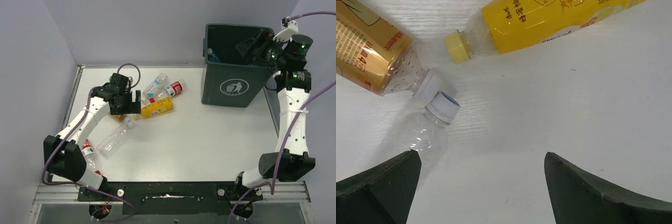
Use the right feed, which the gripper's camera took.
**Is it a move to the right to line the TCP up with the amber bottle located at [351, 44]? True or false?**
false

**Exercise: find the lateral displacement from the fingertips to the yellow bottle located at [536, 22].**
4.7 cm right, more or less.

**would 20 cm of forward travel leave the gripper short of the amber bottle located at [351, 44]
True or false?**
false

